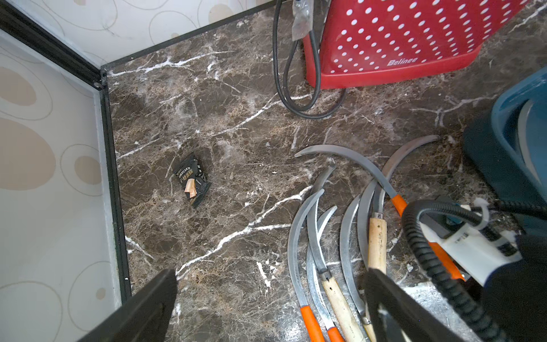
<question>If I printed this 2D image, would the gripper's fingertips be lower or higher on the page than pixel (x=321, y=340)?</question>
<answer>Higher.</answer>
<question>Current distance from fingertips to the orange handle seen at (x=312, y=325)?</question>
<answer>0.251 metres.</answer>
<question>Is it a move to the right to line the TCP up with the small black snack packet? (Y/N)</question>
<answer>N.</answer>
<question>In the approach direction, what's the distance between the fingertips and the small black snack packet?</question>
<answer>0.229 metres.</answer>
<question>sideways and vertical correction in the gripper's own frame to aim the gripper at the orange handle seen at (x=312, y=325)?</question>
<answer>0.060 metres right, then 0.227 metres down.</answer>
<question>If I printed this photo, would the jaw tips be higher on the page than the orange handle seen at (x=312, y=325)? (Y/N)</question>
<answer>Y.</answer>
